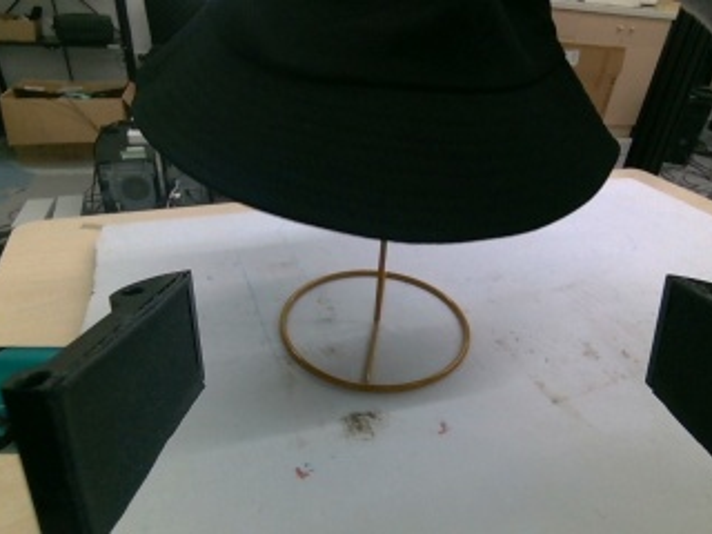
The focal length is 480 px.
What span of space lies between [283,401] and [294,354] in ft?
0.145

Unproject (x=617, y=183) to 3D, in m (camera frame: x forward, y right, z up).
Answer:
(0.753, 0.419, 0.134)

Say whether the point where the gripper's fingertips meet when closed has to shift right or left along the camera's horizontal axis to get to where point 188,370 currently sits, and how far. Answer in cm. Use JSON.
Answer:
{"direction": "left", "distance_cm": 4.5}

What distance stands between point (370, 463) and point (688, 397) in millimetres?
242

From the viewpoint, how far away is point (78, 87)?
253.3 cm

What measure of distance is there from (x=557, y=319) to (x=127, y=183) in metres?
1.445

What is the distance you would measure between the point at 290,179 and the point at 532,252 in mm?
400

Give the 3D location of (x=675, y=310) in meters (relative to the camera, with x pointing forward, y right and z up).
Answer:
(0.085, 0.058, -0.008)

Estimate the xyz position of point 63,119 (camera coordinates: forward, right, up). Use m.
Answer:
(2.284, -1.354, 0.687)

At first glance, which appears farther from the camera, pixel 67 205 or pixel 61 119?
pixel 61 119

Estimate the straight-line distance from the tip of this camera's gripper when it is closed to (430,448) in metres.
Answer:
0.227

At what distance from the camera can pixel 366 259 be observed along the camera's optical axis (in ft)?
1.663

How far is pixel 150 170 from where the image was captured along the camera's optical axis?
153.0 centimetres

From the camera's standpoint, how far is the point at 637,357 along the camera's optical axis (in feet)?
1.295

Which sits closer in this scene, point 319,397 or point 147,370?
point 147,370

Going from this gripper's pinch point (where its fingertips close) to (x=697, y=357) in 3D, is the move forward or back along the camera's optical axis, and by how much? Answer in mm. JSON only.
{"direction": "back", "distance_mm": 33}

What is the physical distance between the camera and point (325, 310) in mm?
428

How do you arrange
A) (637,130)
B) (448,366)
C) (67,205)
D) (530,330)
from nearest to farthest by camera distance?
(448,366)
(530,330)
(637,130)
(67,205)

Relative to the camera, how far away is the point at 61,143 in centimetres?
233.3

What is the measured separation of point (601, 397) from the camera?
35.4 cm

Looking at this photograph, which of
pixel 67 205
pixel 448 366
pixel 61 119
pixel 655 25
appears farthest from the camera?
pixel 655 25

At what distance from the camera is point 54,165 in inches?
93.64

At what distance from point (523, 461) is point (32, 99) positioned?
266.7 centimetres

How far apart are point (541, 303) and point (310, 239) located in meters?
0.251

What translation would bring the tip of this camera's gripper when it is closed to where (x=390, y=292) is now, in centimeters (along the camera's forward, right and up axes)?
(34.2, 1.8, -1.7)

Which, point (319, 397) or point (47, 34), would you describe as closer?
point (319, 397)

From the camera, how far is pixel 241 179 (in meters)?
0.215
